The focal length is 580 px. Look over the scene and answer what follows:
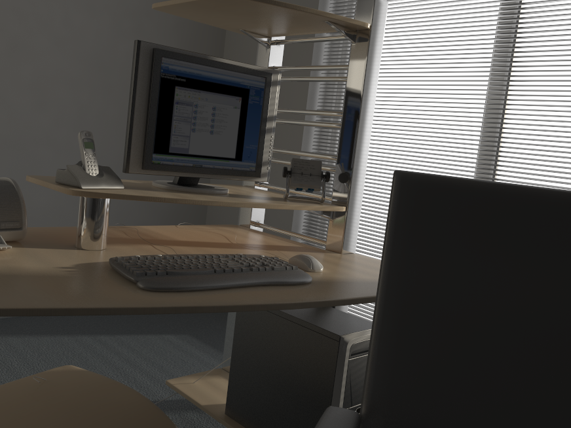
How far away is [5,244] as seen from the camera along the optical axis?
1.40m

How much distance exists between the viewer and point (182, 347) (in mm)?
2916

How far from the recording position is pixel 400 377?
2.66ft

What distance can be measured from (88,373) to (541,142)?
2.01 meters

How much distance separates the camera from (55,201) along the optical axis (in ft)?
10.3

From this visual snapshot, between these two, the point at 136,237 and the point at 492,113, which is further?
the point at 492,113

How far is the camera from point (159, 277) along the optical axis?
49.6 inches

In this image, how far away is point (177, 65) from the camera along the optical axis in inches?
65.9

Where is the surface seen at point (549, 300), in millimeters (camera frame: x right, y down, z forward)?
(362, 119, 808)

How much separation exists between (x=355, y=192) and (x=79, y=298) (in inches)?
41.8

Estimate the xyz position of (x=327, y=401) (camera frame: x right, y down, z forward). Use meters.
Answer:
(0.12, 0.53, 1.65)

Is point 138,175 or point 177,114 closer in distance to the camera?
point 177,114

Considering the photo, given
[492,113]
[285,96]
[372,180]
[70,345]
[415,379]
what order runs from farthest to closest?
1. [285,96]
2. [372,180]
3. [70,345]
4. [492,113]
5. [415,379]

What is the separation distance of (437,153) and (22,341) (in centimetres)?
214

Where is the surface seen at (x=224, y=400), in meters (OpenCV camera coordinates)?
(-0.22, 0.67, 2.08)

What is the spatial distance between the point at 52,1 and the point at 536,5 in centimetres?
233

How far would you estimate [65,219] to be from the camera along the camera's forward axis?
10.5ft

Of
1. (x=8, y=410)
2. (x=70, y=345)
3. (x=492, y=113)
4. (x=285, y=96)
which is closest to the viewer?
(x=8, y=410)

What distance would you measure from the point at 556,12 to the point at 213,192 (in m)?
1.70

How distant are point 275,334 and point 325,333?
207 mm

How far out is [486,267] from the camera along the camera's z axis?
2.73 feet

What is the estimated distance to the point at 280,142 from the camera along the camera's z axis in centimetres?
336

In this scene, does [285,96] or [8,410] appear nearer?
[8,410]
